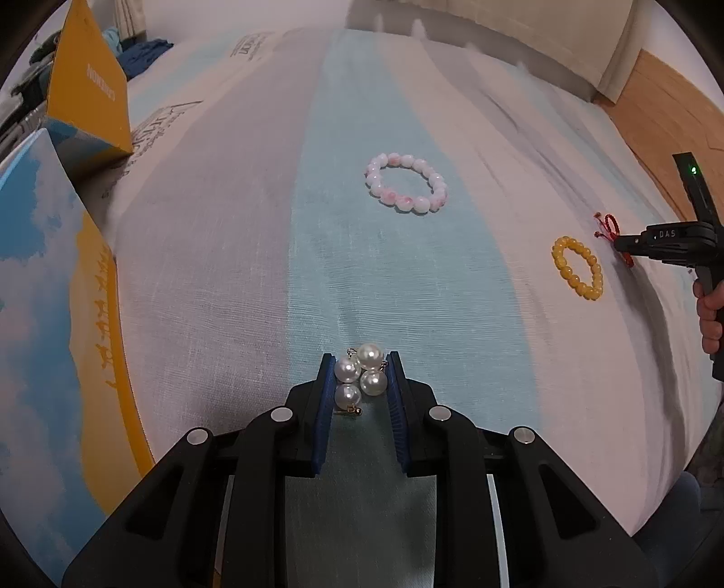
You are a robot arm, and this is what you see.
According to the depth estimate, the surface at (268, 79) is 14.0 in from the camera.
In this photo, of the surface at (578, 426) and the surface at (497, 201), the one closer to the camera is the surface at (578, 426).
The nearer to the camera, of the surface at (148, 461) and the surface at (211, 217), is the surface at (148, 461).
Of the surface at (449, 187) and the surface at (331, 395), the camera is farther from the surface at (449, 187).
